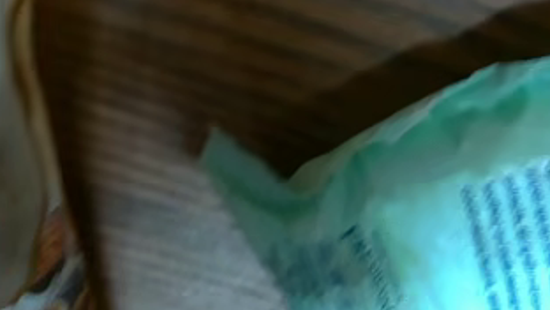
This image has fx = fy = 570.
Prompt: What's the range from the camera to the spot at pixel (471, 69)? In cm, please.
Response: 11.4 centimeters

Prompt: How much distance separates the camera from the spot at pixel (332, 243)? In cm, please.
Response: 9.4 centimeters

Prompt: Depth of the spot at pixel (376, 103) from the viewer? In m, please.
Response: 0.116 meters

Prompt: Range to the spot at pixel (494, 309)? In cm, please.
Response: 9.6 centimeters

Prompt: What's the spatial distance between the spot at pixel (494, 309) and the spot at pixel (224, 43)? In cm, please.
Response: 6.5 centimeters

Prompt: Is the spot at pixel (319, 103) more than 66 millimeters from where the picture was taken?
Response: yes

